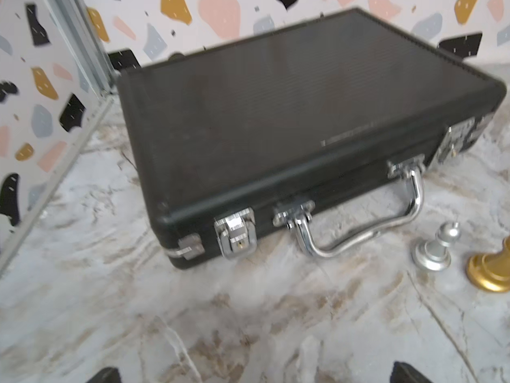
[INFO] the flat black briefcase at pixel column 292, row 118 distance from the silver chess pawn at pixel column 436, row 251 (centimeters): 13.9
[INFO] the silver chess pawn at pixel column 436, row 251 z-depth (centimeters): 19.5
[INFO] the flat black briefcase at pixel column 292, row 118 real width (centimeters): 29.1
